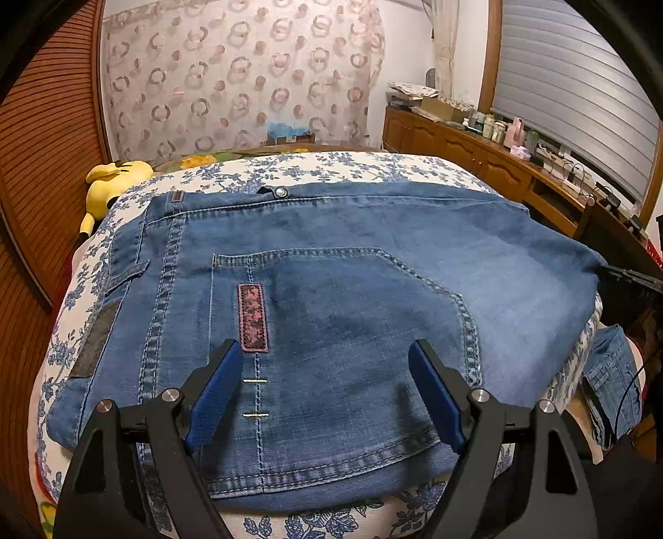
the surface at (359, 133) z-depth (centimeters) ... 189.7
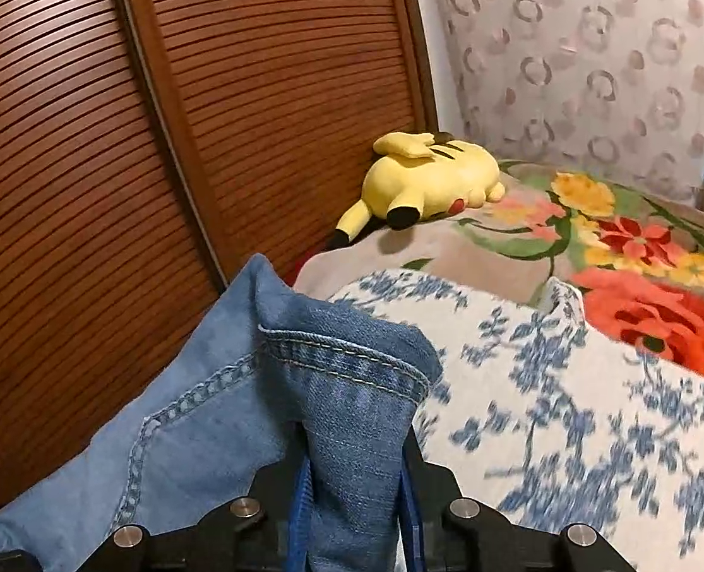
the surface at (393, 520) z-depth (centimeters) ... 9.0
